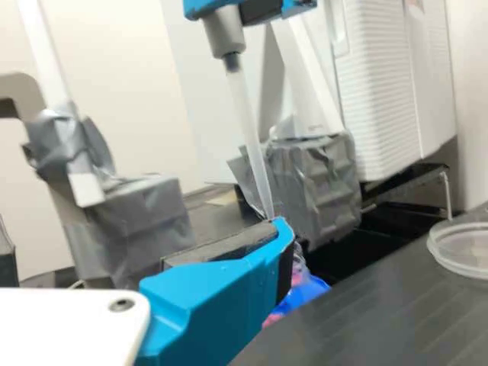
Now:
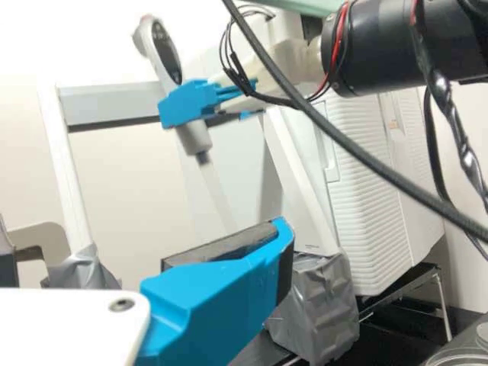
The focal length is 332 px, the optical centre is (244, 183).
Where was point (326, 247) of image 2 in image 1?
[331, 126]
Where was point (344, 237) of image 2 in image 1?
[350, 119]
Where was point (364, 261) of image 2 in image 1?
[371, 144]
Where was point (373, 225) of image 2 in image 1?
[383, 106]
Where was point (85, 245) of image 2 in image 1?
[61, 99]
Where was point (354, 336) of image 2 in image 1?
[356, 220]
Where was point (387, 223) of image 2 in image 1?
[398, 107]
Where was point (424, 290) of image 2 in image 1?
[428, 192]
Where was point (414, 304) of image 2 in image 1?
[416, 207]
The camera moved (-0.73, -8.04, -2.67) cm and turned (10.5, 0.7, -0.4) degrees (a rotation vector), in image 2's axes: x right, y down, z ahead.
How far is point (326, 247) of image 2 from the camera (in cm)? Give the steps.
In image 1: (331, 126)
Lens distortion: small
With the camera's turn undone = (331, 126) rotated by (-10.5, -0.7, 0.4) degrees = (326, 188)
Shift in y = 188 - 247 = -59 px
Pixels from centre = 188 - 183 = 5 px
Depth = (focal length * move down - pixels from centre * move ahead) / shift = (332 * (-8.04) - 5 * (-2.67)) / (-59) = (-2669.28 - (-13.35)) / (-59) = -2655.93 / (-59) = 45.0 cm
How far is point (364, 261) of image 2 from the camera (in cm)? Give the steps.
In image 1: (371, 144)
Lens distortion: small
With the camera's turn undone = (371, 144) rotated by (-10.5, -0.7, 0.4) degrees = (366, 206)
Shift in y = 206 - 261 = -55 px
Pixels from centre = 206 - 183 = 23 px
Depth = (focal length * move down - pixels from centre * move ahead) / shift = (332 * (-8.04) - 23 * (-2.67)) / (-55) = (-2669.28 - (-61.41)) / (-55) = -2607.87 / (-55) = 47.4 cm
